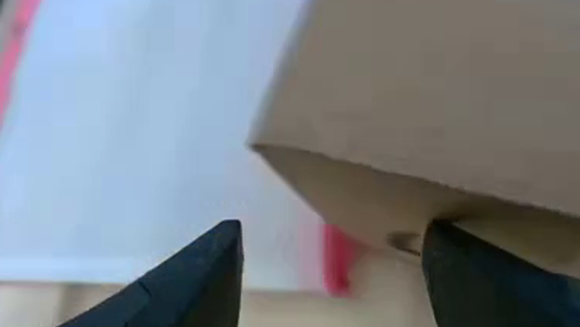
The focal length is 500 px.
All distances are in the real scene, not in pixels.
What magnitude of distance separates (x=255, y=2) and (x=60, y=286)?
17.0 centimetres

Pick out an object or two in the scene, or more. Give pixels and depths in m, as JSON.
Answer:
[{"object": "shaded side wall", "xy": [504, 232], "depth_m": 0.100}]

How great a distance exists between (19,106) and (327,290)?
22.1 cm

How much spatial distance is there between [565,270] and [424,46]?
0.055 meters

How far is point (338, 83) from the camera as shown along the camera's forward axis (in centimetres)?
10.8

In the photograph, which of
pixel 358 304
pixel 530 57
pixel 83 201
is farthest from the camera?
pixel 83 201

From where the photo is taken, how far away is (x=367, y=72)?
0.348 feet

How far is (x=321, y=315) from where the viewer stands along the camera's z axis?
0.611ft

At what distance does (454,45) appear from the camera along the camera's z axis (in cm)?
10.1

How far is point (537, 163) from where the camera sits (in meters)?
0.087

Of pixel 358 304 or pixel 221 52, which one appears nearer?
pixel 358 304

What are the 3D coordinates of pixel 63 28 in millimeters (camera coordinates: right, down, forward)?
(-141, -84, 303)

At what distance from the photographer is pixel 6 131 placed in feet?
0.946

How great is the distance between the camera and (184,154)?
235mm

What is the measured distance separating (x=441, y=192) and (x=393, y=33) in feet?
0.118

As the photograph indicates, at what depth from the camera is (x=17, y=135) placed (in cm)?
28.3

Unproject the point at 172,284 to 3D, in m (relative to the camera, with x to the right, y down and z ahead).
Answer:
(-0.018, 0.018, 0.074)

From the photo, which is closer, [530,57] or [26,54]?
[530,57]
